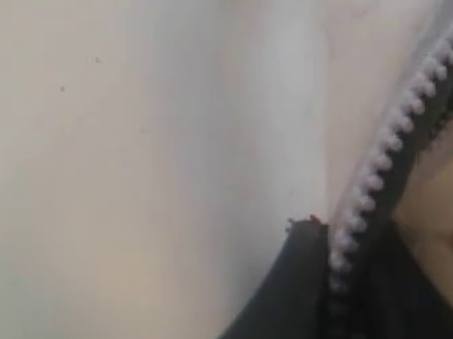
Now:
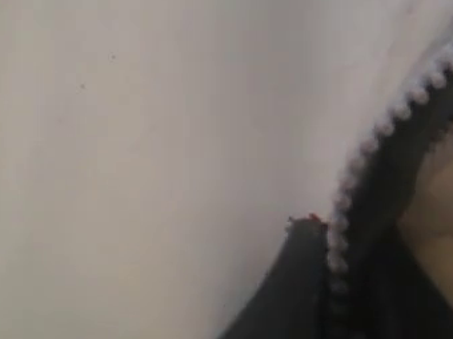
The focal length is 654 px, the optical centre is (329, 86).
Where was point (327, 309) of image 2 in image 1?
on the gripper
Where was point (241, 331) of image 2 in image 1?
on the gripper
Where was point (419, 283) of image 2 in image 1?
on the gripper
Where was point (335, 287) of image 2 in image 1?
on the gripper
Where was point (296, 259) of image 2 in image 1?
on the gripper
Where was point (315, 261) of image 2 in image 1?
on the gripper
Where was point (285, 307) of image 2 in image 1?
on the gripper
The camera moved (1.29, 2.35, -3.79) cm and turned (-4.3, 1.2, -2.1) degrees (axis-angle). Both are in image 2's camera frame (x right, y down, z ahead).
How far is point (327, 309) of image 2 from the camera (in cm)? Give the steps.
Same point in image 1: it moves with the camera, so can't triangulate
Depth ≈ 8.6 cm
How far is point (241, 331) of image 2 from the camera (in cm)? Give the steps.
Same point in image 1: it moves with the camera, so can't triangulate
Depth ≈ 8.1 cm
